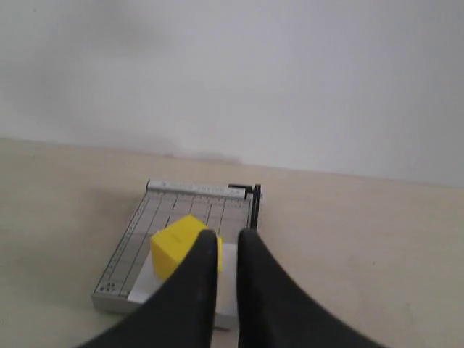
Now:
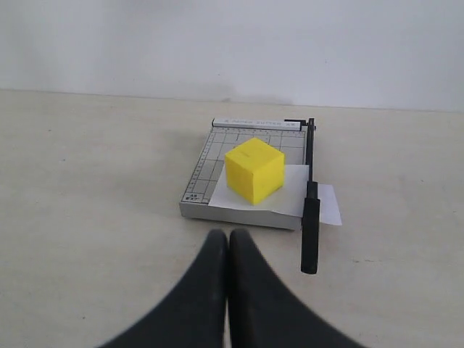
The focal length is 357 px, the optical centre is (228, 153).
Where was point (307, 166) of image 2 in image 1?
hidden
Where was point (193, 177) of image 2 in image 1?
[113, 258]
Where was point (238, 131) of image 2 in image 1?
[176, 197]
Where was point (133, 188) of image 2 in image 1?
[40, 266]
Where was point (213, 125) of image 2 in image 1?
[147, 188]
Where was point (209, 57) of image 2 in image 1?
[151, 108]
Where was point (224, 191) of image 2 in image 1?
[149, 281]
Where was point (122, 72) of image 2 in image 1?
[51, 117]
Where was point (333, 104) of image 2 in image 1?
[283, 166]
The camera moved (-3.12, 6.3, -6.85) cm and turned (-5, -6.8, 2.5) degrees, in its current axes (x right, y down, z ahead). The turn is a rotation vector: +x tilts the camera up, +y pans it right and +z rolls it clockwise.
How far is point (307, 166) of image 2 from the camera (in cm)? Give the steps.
Match in image 1: hidden, so can't triangulate
Estimated depth: about 56.2 cm
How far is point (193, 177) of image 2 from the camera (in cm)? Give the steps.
Match in image 1: (113, 258)
Lens distortion: small
Corrected for the turn = (113, 258) rotated by (5, 6.8, -2.5) degrees = (164, 226)
Parallax in y = 226 - 177 = 49 px
Pixels from centre = 226 - 153 = 73 px
Depth = (focal length * move down - pixels from centre * move ahead) / parallax = (357 * 6.3 - 73 * (-6.85)) / 49 = (2249.1 - (-500.05)) / 49 = 2749.15 / 49 = 56.1 cm
